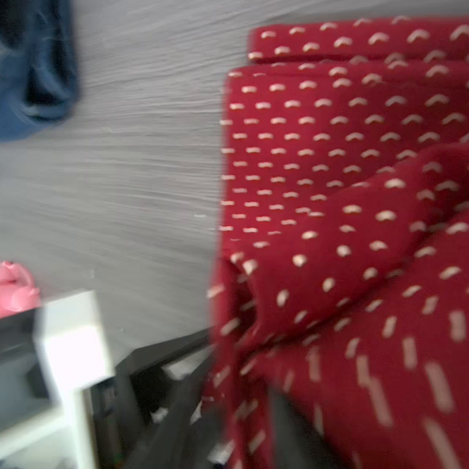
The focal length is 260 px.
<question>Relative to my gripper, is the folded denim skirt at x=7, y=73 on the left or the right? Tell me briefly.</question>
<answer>With the gripper as reference, the folded denim skirt at x=7, y=73 sits to the left.</answer>
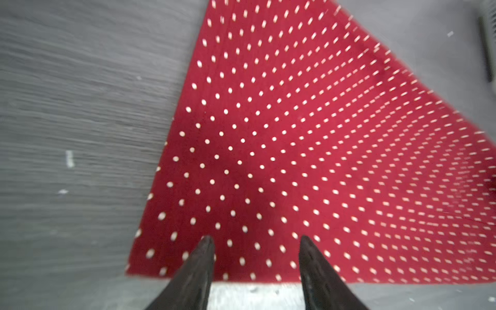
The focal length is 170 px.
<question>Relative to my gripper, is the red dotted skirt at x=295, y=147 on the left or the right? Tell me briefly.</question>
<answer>With the gripper as reference, the red dotted skirt at x=295, y=147 sits to the right.</answer>
